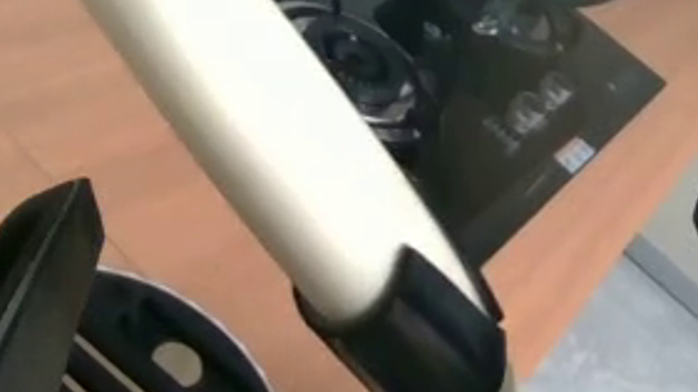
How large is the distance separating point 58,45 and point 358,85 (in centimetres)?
27.0

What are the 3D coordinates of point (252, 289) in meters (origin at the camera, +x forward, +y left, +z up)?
(0.587, 0.071, -0.068)

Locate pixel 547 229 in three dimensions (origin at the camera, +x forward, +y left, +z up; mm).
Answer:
(793, -195, -33)

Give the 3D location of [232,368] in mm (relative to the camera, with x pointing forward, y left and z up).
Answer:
(294, 43, -64)

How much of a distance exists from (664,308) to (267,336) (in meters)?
1.85

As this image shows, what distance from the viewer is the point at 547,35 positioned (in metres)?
0.89

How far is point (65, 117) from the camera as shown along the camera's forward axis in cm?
61.8

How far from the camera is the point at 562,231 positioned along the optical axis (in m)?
0.80

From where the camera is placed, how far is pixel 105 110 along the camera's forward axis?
644 millimetres

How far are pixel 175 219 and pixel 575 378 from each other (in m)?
1.46

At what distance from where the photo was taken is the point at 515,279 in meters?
0.72

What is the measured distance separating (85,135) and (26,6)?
0.497 ft

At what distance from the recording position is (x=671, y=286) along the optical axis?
7.146ft

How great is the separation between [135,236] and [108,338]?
0.30 meters

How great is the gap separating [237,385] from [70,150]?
362 millimetres

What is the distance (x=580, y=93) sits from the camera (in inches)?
39.29

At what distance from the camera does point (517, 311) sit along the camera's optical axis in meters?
0.68

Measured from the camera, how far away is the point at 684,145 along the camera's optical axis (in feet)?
3.42
